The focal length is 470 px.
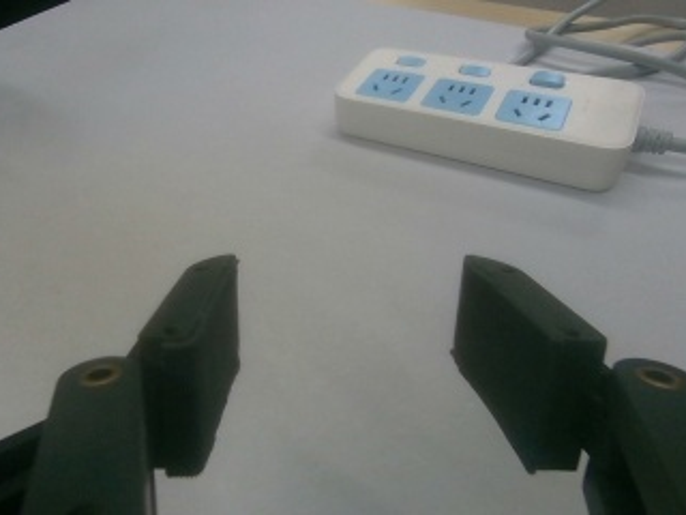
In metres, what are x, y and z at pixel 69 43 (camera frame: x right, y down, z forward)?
(-0.273, -0.213, 0.441)

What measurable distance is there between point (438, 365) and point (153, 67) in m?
0.356

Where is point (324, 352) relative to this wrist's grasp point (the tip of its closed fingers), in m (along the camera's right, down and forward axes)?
(-0.008, 0.034, 0.086)

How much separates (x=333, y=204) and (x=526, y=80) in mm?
138

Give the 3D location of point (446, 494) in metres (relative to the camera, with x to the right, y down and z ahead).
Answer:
(0.035, 0.080, 0.159)

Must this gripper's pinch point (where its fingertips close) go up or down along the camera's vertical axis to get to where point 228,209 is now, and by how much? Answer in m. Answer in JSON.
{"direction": "up", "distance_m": 0.034}

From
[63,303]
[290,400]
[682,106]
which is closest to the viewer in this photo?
[290,400]

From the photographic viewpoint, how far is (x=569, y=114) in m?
0.257

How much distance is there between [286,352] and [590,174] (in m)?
0.181

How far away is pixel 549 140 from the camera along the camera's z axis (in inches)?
9.75

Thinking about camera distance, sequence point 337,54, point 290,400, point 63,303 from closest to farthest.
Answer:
point 290,400, point 63,303, point 337,54

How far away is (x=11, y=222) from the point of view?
265 mm

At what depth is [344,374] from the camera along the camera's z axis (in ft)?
0.628

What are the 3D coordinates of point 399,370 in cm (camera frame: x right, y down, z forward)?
(2.3, 4.6, 19.2)

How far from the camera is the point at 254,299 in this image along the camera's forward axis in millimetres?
219

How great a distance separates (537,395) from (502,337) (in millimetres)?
13

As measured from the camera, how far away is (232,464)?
168 mm

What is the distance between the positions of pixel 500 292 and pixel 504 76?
24.3 cm

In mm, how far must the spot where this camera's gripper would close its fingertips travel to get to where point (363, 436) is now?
86

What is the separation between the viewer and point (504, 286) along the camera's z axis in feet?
0.287

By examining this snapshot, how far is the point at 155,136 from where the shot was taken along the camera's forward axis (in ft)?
1.052

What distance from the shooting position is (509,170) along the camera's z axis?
27.0 cm

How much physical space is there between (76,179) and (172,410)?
0.910ft

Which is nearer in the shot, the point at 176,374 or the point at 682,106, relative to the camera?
the point at 176,374

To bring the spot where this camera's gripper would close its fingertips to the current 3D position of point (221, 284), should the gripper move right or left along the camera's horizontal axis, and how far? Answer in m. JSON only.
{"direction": "left", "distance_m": 0.022}

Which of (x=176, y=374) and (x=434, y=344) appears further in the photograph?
(x=434, y=344)
